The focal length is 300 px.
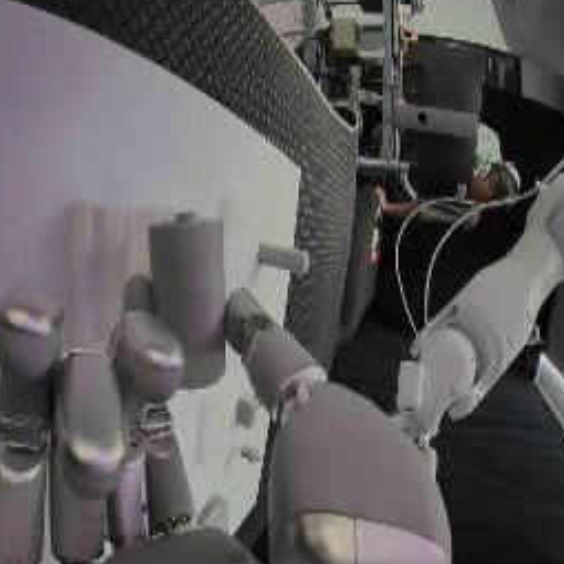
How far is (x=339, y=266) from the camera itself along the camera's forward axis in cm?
64.2

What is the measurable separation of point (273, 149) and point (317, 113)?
6.45 inches

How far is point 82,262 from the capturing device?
0.111 m

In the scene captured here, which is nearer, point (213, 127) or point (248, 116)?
point (213, 127)

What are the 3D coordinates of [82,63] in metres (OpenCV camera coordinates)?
(-0.078, -0.082, 0.101)

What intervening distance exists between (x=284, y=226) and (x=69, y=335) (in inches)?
9.68

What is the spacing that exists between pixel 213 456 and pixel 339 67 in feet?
4.712

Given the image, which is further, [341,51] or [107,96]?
[341,51]

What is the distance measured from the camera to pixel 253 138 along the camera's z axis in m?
0.244

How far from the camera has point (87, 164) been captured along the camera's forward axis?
109 mm

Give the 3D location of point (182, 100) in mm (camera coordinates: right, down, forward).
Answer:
(-53, -88, 162)

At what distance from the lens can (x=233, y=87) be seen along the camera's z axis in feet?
0.700

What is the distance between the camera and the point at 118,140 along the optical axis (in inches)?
4.85

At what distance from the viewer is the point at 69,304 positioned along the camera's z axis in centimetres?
10.5

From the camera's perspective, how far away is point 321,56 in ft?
4.156

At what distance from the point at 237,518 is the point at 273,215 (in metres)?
0.306

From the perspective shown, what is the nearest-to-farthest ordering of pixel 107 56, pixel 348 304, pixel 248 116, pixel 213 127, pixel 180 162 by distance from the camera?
pixel 107 56
pixel 180 162
pixel 213 127
pixel 248 116
pixel 348 304
